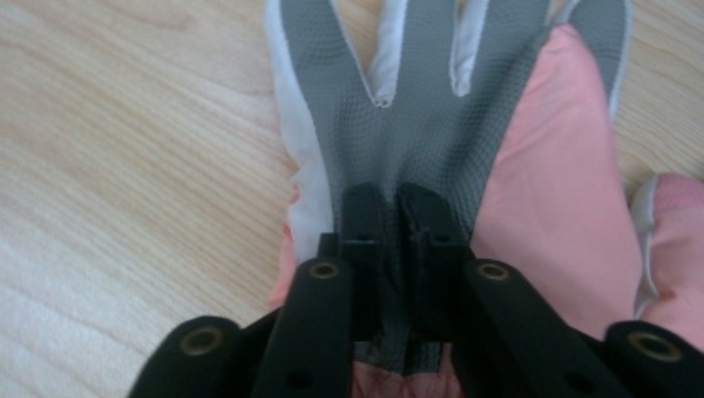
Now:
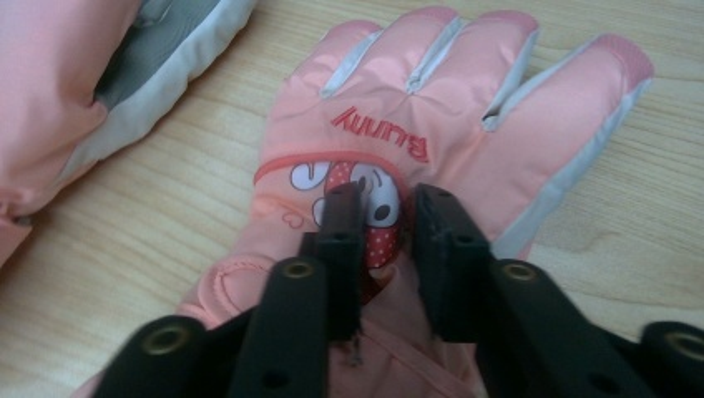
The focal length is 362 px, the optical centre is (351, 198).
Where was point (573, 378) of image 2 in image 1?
on the gripper
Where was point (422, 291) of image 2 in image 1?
on the gripper
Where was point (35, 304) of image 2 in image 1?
out of view
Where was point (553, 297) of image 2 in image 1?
on the gripper
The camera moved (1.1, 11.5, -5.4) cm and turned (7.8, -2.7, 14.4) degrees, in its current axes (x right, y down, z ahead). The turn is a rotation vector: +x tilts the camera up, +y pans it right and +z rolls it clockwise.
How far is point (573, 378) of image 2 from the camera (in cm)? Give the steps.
Same point in image 1: it moves with the camera, so can't triangulate
Depth ≈ 4.5 cm
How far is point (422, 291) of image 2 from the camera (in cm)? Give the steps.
Same point in image 1: it moves with the camera, so can't triangulate
Depth ≈ 8.9 cm
